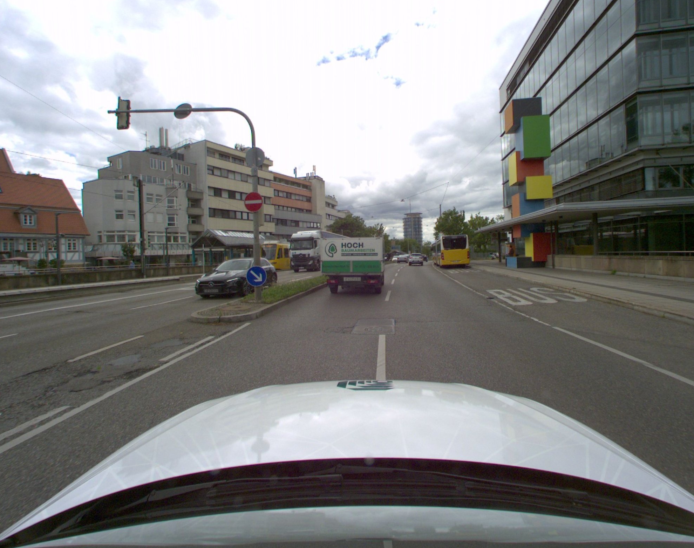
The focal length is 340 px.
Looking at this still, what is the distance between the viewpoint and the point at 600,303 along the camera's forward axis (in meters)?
8.86

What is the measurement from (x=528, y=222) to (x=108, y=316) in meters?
24.8

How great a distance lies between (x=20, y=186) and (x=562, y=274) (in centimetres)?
5149

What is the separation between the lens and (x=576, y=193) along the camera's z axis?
2642 centimetres

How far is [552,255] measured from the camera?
22.8 meters

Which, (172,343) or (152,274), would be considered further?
(152,274)

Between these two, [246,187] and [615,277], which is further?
[246,187]

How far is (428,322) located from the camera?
7.50 meters

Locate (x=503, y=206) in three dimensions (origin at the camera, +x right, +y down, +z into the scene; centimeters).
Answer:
(2099, -885, 4401)

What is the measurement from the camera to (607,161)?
2086 centimetres

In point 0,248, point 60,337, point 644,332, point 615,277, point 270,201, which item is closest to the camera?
point 644,332

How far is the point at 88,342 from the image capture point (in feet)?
21.4

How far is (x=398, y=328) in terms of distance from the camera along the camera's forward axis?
7017 mm

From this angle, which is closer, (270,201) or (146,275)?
(146,275)

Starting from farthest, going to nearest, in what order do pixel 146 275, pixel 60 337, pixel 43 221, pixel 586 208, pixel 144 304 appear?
pixel 43 221, pixel 146 275, pixel 586 208, pixel 144 304, pixel 60 337

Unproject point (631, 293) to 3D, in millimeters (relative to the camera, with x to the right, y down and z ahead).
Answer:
(7960, 544, 9226)

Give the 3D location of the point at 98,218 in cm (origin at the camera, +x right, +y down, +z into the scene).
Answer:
(-3543, -795, 4977)

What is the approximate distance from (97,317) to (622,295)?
46.3ft

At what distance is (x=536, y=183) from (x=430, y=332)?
2170 centimetres

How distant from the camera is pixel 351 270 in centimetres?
1139

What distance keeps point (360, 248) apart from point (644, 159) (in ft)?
63.2

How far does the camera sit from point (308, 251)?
32324 mm

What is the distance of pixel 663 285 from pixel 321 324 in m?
11.3
